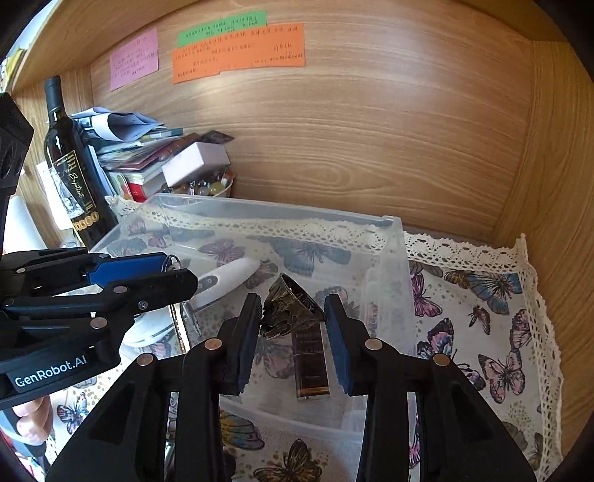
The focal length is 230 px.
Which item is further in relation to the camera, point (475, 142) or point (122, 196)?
point (122, 196)

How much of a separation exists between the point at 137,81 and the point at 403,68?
415mm

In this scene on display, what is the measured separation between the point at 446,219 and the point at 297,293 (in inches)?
11.04

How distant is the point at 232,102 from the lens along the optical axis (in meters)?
0.266

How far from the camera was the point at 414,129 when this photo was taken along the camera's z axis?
0.228 m

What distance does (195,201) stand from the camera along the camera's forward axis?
0.722ft

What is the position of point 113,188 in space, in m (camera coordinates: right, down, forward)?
(-0.269, -0.087, 0.262)

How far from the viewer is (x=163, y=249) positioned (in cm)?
25.8

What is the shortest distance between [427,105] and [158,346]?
38.2 centimetres

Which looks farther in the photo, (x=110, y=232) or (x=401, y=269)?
(x=110, y=232)

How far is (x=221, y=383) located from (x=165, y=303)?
2.39 inches

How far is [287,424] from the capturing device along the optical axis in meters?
0.120

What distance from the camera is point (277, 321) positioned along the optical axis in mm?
105

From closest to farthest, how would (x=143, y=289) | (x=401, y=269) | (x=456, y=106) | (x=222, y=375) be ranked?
(x=222, y=375), (x=143, y=289), (x=401, y=269), (x=456, y=106)

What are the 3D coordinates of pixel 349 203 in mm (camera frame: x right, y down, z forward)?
(84, -62, 319)

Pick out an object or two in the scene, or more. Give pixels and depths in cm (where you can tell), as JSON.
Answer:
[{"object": "wine bottle", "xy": [74, 178]}, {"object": "butterfly-print cloth", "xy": [482, 315], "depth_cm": 16.8}, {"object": "dark rectangular lighter-like bar", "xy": [311, 363], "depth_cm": 14.7}, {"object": "clear plastic bin", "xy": [385, 281]}]

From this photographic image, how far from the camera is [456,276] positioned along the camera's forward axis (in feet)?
0.694

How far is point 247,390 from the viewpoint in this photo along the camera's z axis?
0.140 metres
